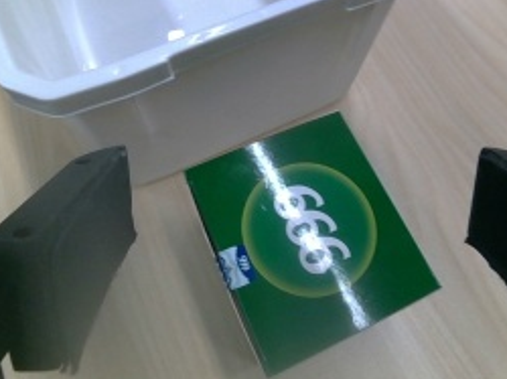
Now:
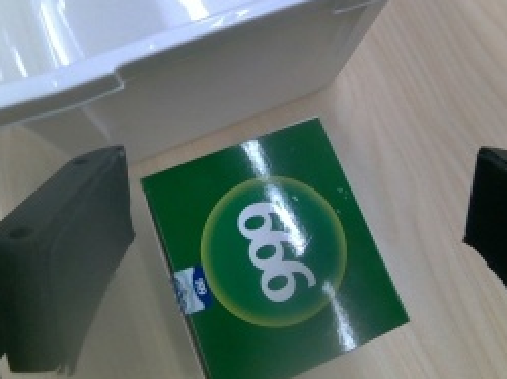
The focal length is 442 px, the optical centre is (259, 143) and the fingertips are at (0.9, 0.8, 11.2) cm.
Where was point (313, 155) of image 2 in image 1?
[339, 144]
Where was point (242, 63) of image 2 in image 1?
[270, 64]
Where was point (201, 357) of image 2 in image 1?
[249, 327]
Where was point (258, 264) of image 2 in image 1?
[295, 240]
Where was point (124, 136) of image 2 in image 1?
[164, 140]
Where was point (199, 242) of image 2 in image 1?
[240, 223]
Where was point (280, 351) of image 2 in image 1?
[321, 318]
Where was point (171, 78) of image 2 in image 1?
[210, 75]
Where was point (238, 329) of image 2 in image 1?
[281, 299]
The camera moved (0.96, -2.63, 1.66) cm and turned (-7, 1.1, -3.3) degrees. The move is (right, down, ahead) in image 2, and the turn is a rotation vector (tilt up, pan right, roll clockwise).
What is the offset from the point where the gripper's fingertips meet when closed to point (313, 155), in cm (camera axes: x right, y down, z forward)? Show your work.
Match in image 1: (339, 144)
Lens distortion: small
Without the rotation = (339, 144) rotated by (7, -1.1, 3.3) degrees = (332, 94)
Parallax in y = 94 − 155 = -61 px
Pixels from centre = 94 − 143 = -49 px
Depth = (focal length × move down − pixels from centre × move ahead) ÷ parallax = (442 × (-2.63) − (-49) × 1.66) ÷ (-61) = (-1162.46 − (-81.34)) ÷ (-61) = -1081.12 ÷ (-61) = 17.7 cm
Right of the camera = (x − centre x) × depth ÷ focal length = (313 − 259) × 17.7 ÷ 442 = 2.2 cm
Down from the camera = (y − centre y) × depth ÷ focal length = (155 − 143) × 17.7 ÷ 442 = 0.5 cm
Offset = (right, down, depth) − fingertips = (2.2, 0.5, 17.7) − (0.9, 0.8, 11.2) = (1.3, -0.3, 6.5) cm
Would closing now pinch that exact spot? no
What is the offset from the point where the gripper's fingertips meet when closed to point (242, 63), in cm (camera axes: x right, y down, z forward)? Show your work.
Match in image 1: (270, 64)
Lens distortion: small
Without the rotation = (270, 64) rotated by (7, -1.1, 3.3) degrees = (268, 7)
Parallax in y = 7 − 63 = -56 px
Pixels from centre = 7 − 143 = -136 px
Depth = (focal length × move down − pixels from centre × move ahead) ÷ parallax = (442 × (-2.63) − (-136) × 1.66) ÷ (-56) = (-1162.46 − (-225.76)) ÷ (-56) = -936.7 ÷ (-56) = 16.7 cm
Right of the camera = (x − centre x) × depth ÷ focal length = (242 − 259) × 16.7 ÷ 442 = -0.6 cm
Down from the camera = (y − centre y) × depth ÷ focal length = (63 − 143) × 16.7 ÷ 442 = -3.0 cm
Offset = (right, down, depth) − fingertips = (-0.6, -3.0, 16.7) − (0.9, 0.8, 11.2) = (-1.5, -3.8, 5.5) cm
Would closing now pinch that exact spot? no
